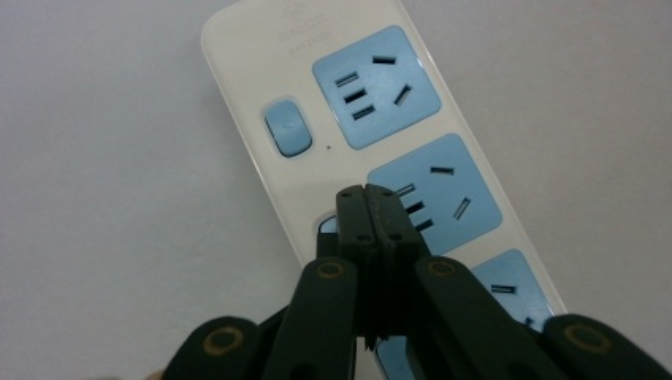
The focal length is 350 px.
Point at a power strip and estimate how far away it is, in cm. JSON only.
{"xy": [262, 72], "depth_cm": 11.8}
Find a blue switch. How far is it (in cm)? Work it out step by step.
Position in the image: (287, 125)
Endpoints: (276, 104), (300, 152)
Size in the image = sqrt((300 - 276)^2 + (152 - 104)^2) = 54 px
Physical size ≈ 1.8 cm
Distance from the camera = focal length * physical size / size in the image = 350 * 1.8 / 54 = 11.7 cm
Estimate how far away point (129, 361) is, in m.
0.138
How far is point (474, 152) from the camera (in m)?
0.113
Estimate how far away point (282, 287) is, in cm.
13.9
